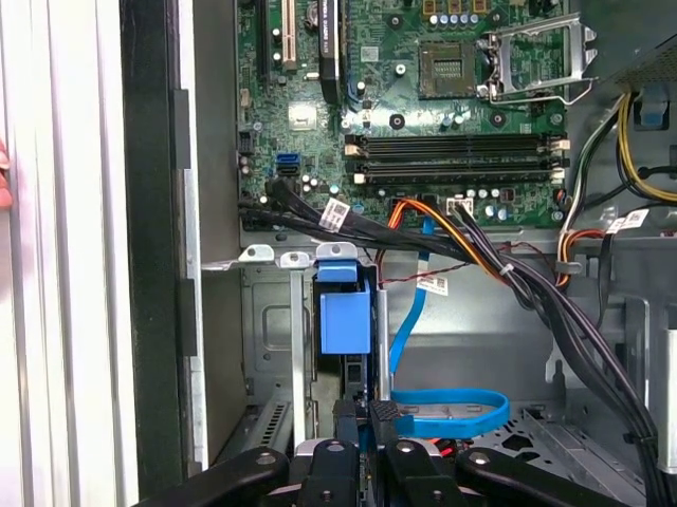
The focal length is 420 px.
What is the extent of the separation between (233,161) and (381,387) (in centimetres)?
19.8

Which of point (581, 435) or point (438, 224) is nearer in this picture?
point (438, 224)

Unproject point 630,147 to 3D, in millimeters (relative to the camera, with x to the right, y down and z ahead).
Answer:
(228, -87, 320)

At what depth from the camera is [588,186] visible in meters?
0.320

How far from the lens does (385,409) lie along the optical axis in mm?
149

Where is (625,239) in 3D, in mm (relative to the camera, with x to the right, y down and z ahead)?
(167, -12, 239)

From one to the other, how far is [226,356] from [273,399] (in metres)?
0.075

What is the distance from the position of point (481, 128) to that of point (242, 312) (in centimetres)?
23.2

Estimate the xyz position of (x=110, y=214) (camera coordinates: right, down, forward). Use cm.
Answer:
(-18.7, -3.7, 34.4)

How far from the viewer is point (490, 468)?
0.323ft

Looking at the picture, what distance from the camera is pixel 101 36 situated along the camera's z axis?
0.340 meters

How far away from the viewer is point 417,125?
0.315 metres

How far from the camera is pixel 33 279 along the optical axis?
0.348 meters

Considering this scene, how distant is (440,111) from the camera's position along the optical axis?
12.38 inches

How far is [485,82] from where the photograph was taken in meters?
0.312

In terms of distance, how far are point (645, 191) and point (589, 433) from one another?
172mm

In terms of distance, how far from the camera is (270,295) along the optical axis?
333 millimetres

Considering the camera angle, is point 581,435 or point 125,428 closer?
point 581,435

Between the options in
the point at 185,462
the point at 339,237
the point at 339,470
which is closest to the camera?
the point at 339,470

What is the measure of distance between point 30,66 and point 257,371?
1.032ft

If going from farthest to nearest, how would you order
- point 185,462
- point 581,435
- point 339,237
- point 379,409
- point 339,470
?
1. point 581,435
2. point 339,237
3. point 185,462
4. point 379,409
5. point 339,470

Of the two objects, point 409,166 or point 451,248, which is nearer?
point 451,248

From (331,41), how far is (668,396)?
9.65 inches
